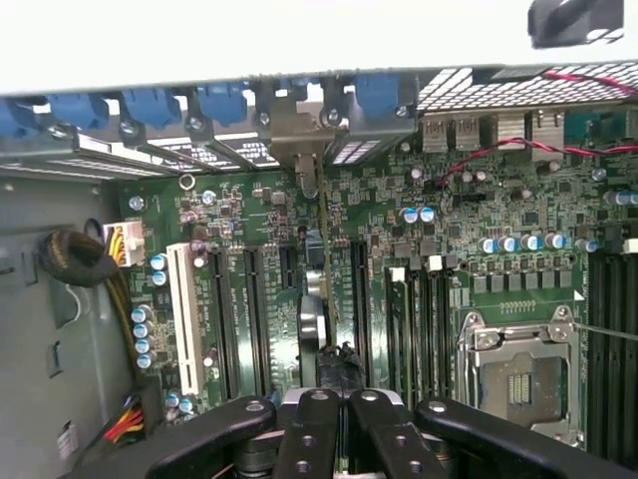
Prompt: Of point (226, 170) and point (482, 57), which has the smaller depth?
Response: Point (482, 57)

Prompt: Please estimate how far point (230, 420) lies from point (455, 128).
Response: 0.181 m

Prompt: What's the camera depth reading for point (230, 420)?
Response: 0.094 m

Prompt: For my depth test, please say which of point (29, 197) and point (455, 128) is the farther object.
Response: Point (455, 128)

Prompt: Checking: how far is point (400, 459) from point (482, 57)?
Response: 0.081 m

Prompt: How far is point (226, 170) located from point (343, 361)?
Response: 0.122 m

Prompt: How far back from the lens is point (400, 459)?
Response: 0.077 m

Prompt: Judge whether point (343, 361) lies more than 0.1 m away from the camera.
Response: Yes

